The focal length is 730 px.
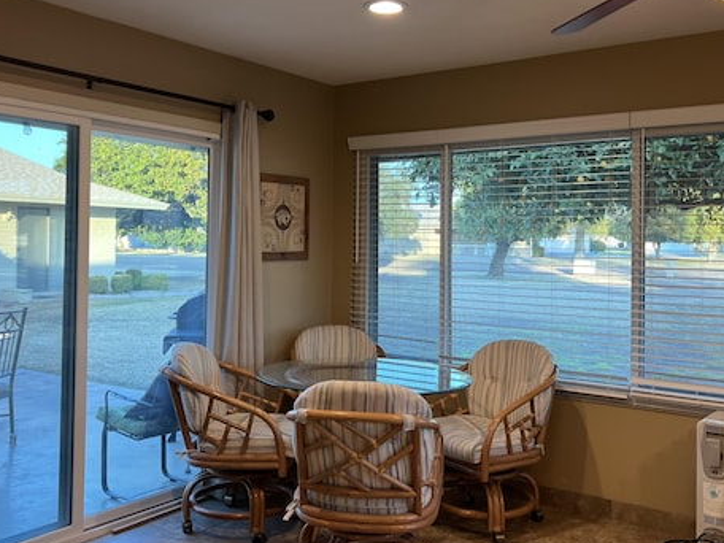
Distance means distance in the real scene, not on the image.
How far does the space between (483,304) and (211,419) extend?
1754 mm

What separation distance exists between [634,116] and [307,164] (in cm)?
203

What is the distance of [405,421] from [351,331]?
6.54 feet

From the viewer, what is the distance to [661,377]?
12.5 feet

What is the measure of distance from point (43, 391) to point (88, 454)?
471mm

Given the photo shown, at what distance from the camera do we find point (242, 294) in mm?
4110

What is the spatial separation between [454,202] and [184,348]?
6.14 feet

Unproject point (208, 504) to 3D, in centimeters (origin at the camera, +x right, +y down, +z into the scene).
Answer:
(-83, 125, 401)

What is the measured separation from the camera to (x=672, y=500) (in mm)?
3792

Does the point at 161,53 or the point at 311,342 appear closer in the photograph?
the point at 161,53

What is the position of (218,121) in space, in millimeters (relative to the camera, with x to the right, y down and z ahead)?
(-817, -853, 4104)

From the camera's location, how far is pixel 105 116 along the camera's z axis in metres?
3.52

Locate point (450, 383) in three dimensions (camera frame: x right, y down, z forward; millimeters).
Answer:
(437, 553, 3686)

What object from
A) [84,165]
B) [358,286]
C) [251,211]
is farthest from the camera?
[358,286]

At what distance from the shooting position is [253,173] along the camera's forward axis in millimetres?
4159

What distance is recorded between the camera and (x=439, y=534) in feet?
12.3

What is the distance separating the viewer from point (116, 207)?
3708 millimetres

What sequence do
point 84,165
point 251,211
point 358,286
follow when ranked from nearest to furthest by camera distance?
point 84,165 → point 251,211 → point 358,286

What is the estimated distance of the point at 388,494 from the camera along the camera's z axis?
2723 millimetres

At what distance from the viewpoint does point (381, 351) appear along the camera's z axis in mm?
4553

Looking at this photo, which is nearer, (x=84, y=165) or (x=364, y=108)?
(x=84, y=165)

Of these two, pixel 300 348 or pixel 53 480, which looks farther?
pixel 300 348

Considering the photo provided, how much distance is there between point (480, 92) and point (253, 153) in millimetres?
1399
